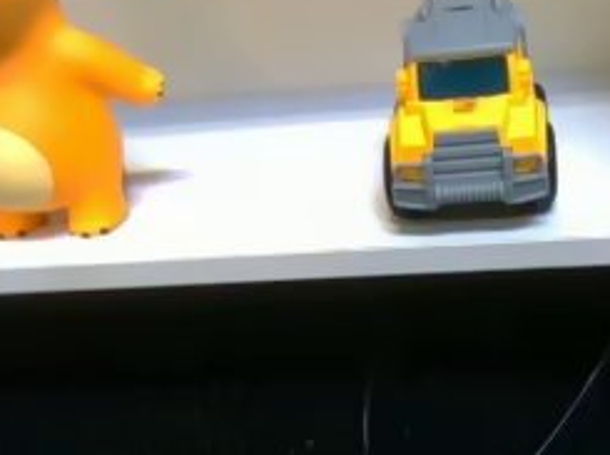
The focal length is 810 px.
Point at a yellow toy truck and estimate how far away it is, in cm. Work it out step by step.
Position in the image: (469, 147)
Opposite edges: (396, 104), (542, 98)
Span in the image = √((542 − 396)² + (104 − 98)²) = 146 px
Actual span ≈ 5.3 cm
Distance = focal length × actual span / span in the image = 810 × 5.3 / 146 = 29.4 cm
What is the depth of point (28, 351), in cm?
43.5
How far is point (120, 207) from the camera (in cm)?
34.1
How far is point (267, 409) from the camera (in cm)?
37.2
